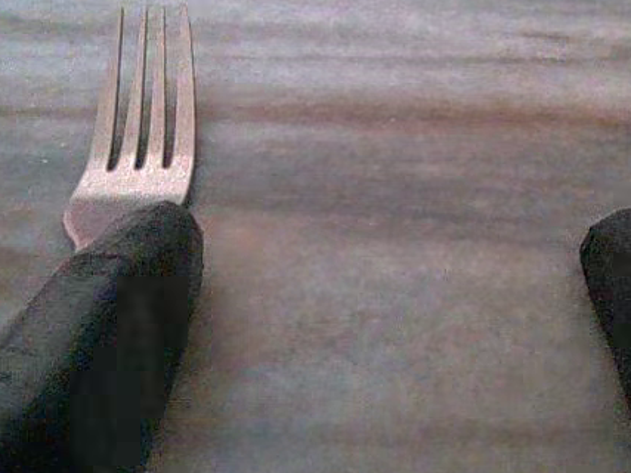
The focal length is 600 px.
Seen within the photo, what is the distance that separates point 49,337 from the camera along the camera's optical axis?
0.064 meters

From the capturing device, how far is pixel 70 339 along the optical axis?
0.064m

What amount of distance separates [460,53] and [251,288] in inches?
2.87

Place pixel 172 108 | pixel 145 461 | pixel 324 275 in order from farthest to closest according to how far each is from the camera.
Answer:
pixel 172 108 > pixel 324 275 > pixel 145 461

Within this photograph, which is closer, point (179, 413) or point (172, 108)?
point (179, 413)

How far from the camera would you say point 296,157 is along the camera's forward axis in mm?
116

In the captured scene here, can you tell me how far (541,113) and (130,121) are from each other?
86mm

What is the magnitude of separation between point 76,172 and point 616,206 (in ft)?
0.339

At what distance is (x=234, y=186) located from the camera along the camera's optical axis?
4.49 inches

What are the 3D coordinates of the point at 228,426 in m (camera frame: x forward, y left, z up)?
(0.087, 0.012, -0.027)

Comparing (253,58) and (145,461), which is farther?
(253,58)

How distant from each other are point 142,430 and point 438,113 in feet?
0.263

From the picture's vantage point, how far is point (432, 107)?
0.121 meters

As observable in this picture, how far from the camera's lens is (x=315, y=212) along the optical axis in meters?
0.108

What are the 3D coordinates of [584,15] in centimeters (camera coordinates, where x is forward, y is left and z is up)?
(13.6, -6.5, 5.4)

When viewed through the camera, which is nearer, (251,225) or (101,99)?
(251,225)

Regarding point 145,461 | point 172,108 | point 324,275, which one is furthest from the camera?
point 172,108

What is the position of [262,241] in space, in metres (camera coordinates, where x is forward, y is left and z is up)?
(0.106, 0.010, -0.001)

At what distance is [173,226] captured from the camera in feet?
0.298

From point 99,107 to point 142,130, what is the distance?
13 millimetres

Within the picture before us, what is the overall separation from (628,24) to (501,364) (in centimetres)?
9.5

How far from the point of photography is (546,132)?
11.4 centimetres

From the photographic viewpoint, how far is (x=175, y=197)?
0.113 meters
